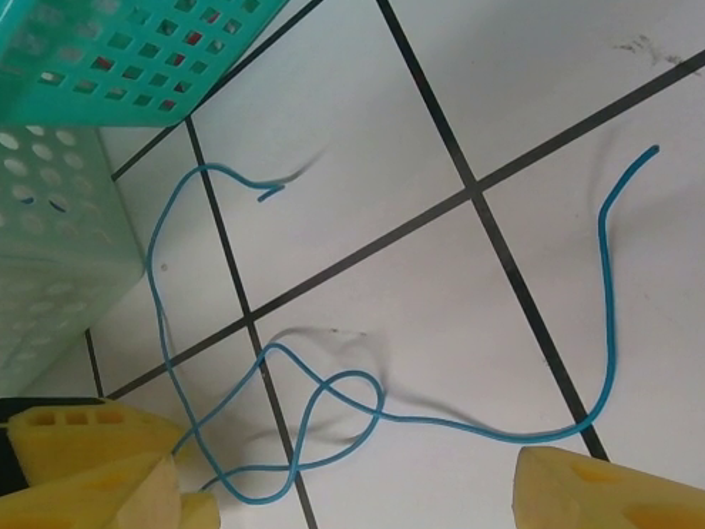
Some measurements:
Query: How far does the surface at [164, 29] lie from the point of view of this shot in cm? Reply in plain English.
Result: The surface at [164, 29] sits about 19.4 cm away.
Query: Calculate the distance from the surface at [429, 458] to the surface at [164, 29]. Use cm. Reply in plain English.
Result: Around 16.9 cm.
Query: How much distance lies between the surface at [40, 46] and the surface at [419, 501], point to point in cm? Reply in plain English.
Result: Looks like 17.9 cm.
